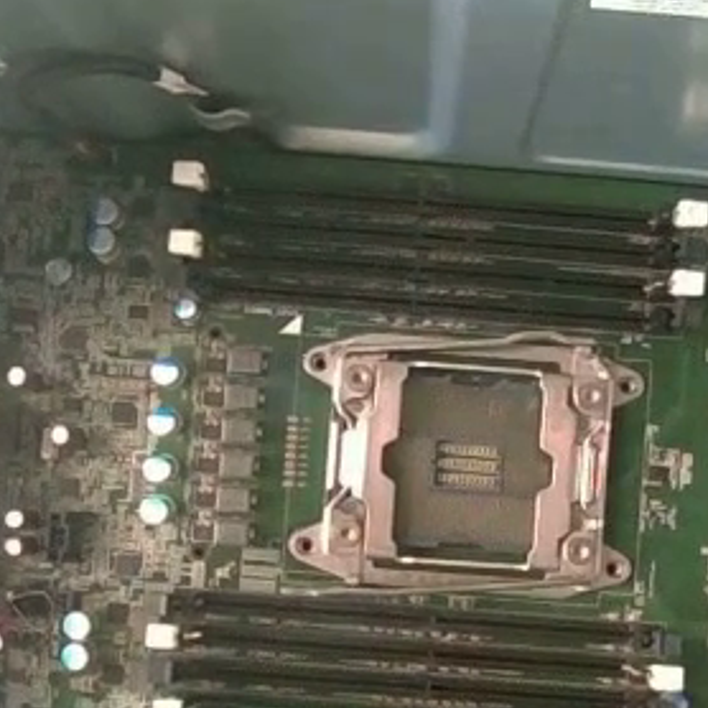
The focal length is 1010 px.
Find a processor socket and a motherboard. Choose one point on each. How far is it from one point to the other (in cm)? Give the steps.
Processor socket: pixel (469, 444), depth ≈ 30.6 cm
Motherboard: pixel (403, 480), depth ≈ 30.5 cm
Difference in the image plane ≈ 2.3 cm
Depth difference = 30.6 - 30.5 = 0.1 cm
Total distance = √(difference in the image plane² + depth difference²) = √(2.3² + 0.1²) = 2.3 cm
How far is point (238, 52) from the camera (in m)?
0.248
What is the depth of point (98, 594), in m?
0.308
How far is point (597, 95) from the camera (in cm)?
25.5
